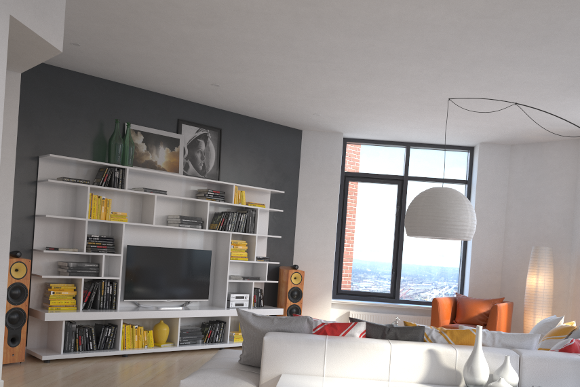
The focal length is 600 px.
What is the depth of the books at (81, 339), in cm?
627.8
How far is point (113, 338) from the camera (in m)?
6.50
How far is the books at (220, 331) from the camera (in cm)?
750.0
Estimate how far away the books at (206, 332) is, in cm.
734.2
